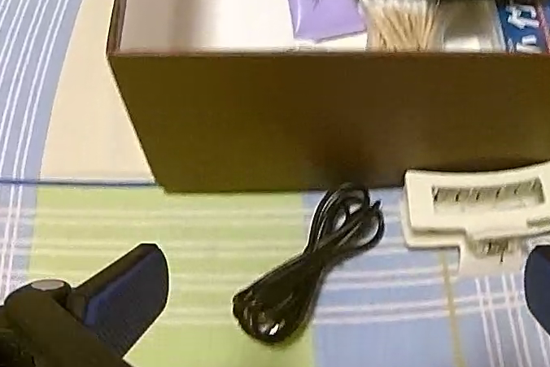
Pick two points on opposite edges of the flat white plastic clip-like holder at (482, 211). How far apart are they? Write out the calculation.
Actual size ≈ 5.3 cm
Edge pixels: (482, 172), (488, 273)
Size in pixels = √((488 − 482)² + (273 − 172)²) = 101 px
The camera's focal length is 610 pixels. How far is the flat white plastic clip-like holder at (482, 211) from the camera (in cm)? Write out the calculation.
Distance = focal length × actual size / size in pixels = 610 × 5.3 / 101 = 32.0 cm
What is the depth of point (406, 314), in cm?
28.8
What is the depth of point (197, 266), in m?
0.291
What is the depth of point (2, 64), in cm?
33.8
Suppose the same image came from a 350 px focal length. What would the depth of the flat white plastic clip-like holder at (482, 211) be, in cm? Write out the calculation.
Distance = focal length × actual size / size in pixels = 350 × 5.3 / 101 = 18.4 cm
